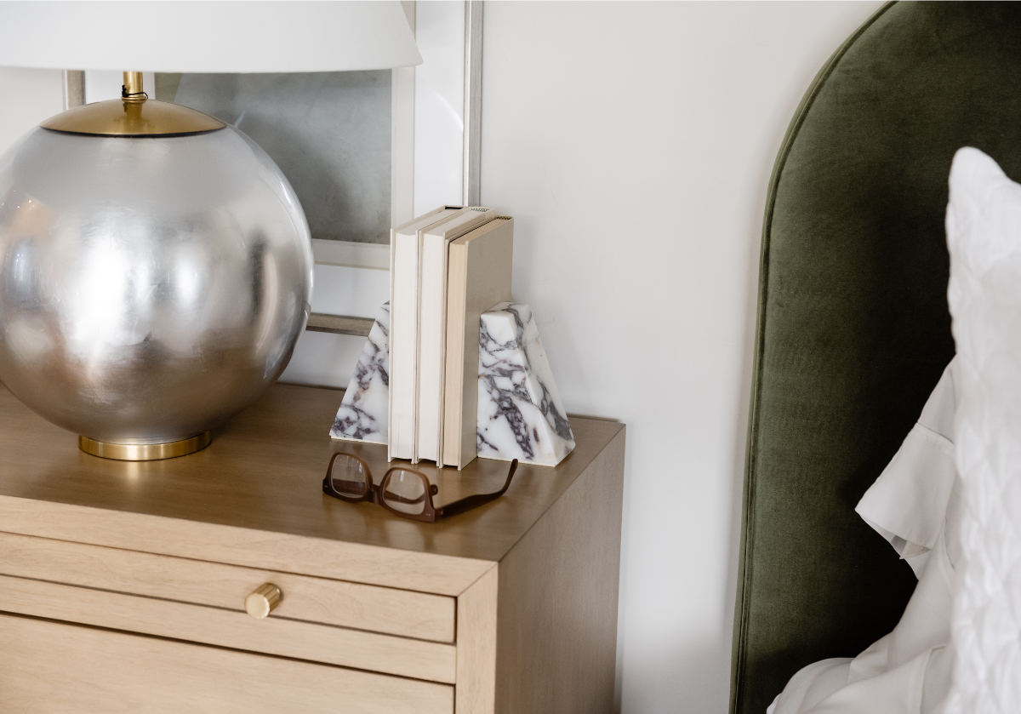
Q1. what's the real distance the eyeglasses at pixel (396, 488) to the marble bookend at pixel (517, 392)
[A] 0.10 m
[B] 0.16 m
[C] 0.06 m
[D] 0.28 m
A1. B

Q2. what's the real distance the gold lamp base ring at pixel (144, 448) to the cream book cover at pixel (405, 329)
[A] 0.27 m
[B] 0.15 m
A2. A

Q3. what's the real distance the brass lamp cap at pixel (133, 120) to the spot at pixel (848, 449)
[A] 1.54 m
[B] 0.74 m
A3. B

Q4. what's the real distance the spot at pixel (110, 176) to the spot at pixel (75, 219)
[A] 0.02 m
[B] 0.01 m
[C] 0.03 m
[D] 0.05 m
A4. D

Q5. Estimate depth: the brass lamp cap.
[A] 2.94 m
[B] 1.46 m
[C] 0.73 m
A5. B

